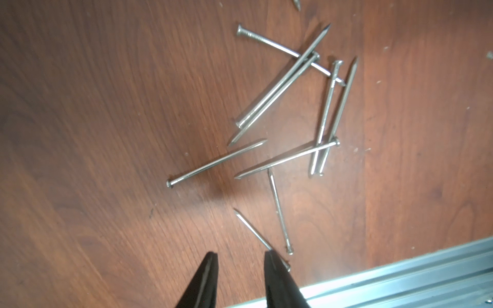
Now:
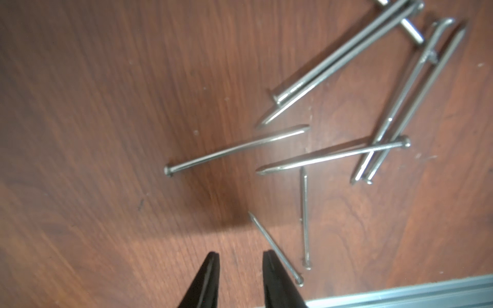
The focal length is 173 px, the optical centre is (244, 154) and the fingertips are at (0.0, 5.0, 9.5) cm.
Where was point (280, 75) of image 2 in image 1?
[238, 108]
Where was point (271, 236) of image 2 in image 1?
[256, 229]
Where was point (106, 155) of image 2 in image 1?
[125, 178]
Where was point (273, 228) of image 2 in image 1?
[256, 222]
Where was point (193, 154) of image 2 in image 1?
[186, 170]
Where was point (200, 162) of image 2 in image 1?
[192, 174]
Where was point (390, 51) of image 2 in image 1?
[311, 82]
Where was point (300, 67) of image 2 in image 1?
[252, 101]
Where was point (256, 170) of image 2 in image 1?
[234, 175]
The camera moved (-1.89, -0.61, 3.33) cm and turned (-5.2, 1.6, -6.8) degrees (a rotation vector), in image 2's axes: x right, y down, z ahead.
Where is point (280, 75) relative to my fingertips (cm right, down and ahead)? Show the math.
Same point in image 1: (238, 108)
Lens distortion: small
With the camera's turn undone = (238, 108) rotated by (5.2, -1.6, 6.8) degrees = (240, 90)
Shift in x = 240 - 280 = -40 px
Pixels from centre = 240 - 244 = -4 px
Depth = (focal length · move right - pixels from centre · move ahead) / shift = (173 · (-1.89) - (-4) · 3.33) / (-40) = (-326.97 - (-13.32)) / (-40) = -313.65 / (-40) = 7.8 cm
Right of the camera ≈ 1.6 cm
Down from the camera ≈ -3.4 cm
Offset = (right, down, depth) - fingertips = (1.6, -3.4, 7.8) - (0.0, 5.0, 9.5) = (1.6, -8.4, -1.7) cm
Between the fingers? no
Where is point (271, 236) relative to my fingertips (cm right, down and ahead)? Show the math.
Same point in image 1: (256, 229)
Lens distortion: small
With the camera's turn undone = (256, 229) rotated by (5.2, -1.6, 6.8) degrees = (243, 212)
Shift in x = 243 - 271 = -28 px
Pixels from centre = 243 - 244 = -1 px
Depth = (focal length · move right - pixels from centre · move ahead) / shift = (173 · (-1.89) - (-1) · 3.33) / (-28) = (-326.97 - (-3.33)) / (-28) = -323.64 / (-28) = 11.6 cm
Right of the camera ≈ 1.9 cm
Down from the camera ≈ 5.1 cm
Offset = (right, down, depth) - fingertips = (1.9, 5.1, 11.6) - (0.0, 5.0, 9.5) = (1.9, 0.1, 2.1) cm
Between the fingers? no
